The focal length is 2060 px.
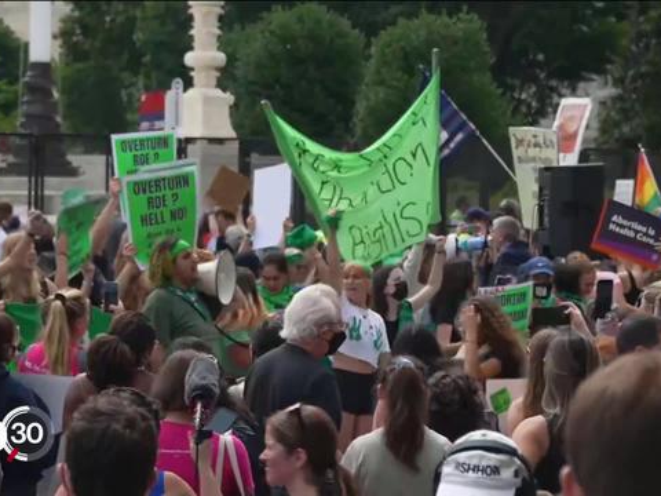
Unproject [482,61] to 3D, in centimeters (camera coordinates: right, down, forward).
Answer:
(289, -354, 3915)

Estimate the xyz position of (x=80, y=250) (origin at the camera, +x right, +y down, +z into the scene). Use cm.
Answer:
(-164, 1, 1356)

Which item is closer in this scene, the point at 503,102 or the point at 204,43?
the point at 204,43

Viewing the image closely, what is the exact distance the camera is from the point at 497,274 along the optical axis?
12971mm

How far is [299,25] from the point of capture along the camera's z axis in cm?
4145

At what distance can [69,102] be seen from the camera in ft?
230

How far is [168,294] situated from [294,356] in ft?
5.78

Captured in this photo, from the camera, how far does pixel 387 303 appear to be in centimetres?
1054

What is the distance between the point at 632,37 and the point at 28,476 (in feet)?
161

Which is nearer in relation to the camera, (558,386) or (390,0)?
(558,386)

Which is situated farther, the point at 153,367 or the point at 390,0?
the point at 390,0

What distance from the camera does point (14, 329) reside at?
7.09 meters

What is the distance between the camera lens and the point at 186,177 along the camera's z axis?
1271cm

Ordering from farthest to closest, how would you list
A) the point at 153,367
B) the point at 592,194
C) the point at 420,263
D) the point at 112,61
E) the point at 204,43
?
1. the point at 112,61
2. the point at 204,43
3. the point at 592,194
4. the point at 420,263
5. the point at 153,367

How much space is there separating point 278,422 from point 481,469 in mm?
1963

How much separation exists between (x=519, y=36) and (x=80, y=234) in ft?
139

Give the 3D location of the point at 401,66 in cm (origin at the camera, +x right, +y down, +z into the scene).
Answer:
(136, -348, 3964)

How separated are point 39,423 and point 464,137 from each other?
39.1ft

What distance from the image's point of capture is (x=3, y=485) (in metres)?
6.91

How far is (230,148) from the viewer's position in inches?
1044

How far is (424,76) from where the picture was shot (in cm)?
1769

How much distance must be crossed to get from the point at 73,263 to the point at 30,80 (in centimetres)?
3239

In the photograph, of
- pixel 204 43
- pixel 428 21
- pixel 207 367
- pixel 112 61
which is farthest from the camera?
pixel 112 61
